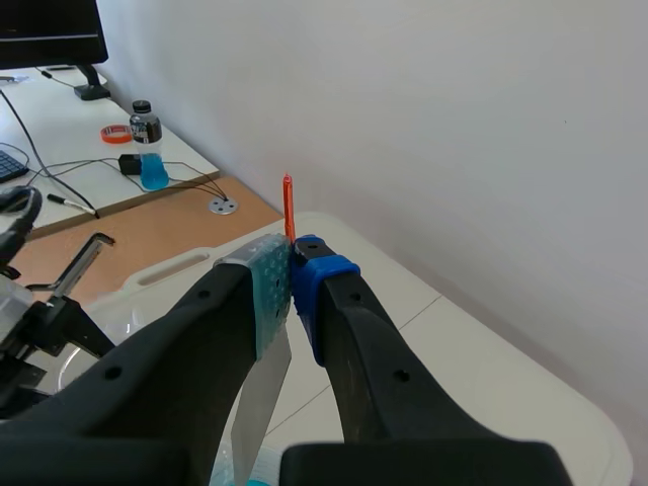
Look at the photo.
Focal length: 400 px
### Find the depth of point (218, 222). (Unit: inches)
38.9 inches.

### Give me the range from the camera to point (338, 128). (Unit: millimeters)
788 millimeters.

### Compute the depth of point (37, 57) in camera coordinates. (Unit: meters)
1.126 meters.

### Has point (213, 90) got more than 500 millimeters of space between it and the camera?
Yes.

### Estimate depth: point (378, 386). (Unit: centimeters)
6.4 centimeters.

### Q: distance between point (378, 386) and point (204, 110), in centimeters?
119.1 centimeters.

